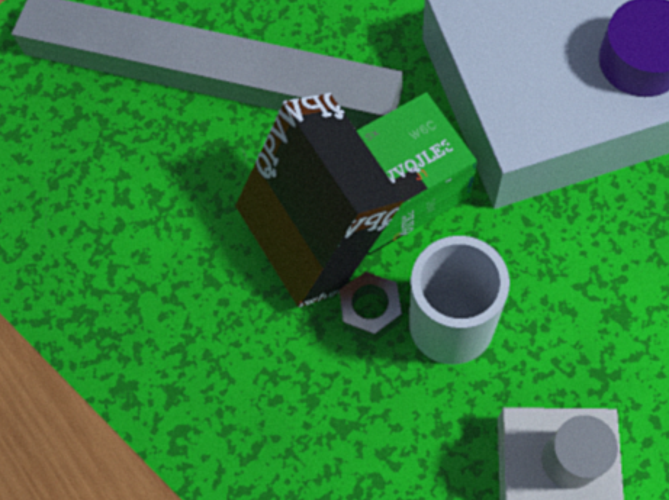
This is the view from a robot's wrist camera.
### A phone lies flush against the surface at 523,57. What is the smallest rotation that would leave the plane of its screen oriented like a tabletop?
0 deg

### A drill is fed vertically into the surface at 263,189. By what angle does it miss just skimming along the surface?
29 deg

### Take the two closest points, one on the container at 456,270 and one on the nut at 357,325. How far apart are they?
0.5 cm

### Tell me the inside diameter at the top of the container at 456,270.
4.0 cm

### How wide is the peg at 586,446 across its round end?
3.0 cm

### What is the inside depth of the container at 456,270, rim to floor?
6.6 cm

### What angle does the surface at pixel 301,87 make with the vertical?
89 deg

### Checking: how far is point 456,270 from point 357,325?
6.2 cm

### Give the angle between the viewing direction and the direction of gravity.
22 deg

